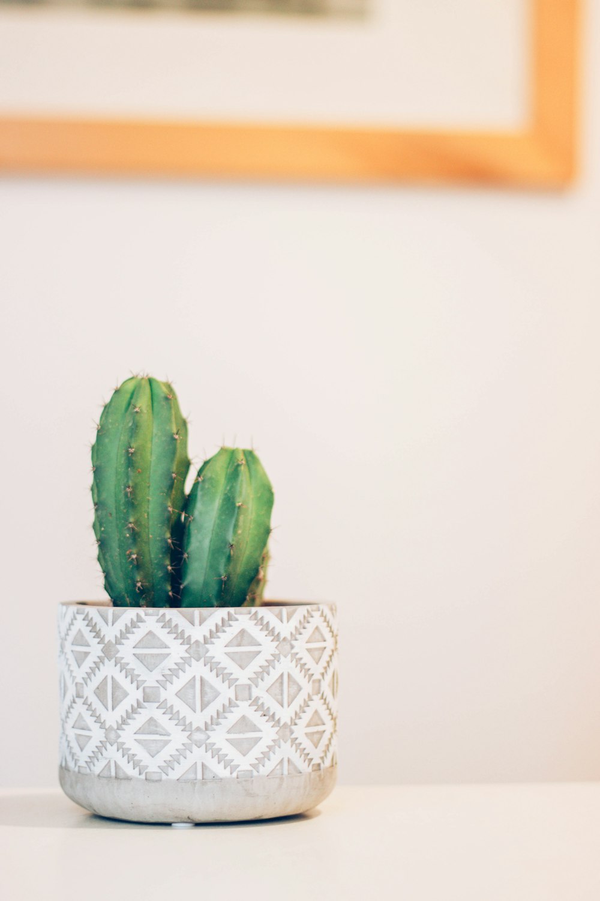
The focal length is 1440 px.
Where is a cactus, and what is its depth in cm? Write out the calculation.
Pixel: (140, 494)
Opposite edges: (138, 605), (140, 378)
Size in pixels = √((140 - 138)² + (605 - 378)²) = 227 px
Actual size ≈ 8.7 cm
Depth = focal length · actual size / size in pixels = 1440 · 8.7 / 227 = 55.2 cm
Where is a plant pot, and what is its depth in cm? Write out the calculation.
Pixel: (199, 710)
Opposite edges: (61, 713), (333, 710)
Size in pixels = √((333 - 61)² + (713 - 710)²) = 272 px
Actual size ≈ 10.2 cm
Depth = focal length · actual size / size in pixels = 1440 · 10.2 / 272 = 54.0 cm
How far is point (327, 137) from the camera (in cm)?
76.9
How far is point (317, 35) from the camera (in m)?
0.776
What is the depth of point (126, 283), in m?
0.773
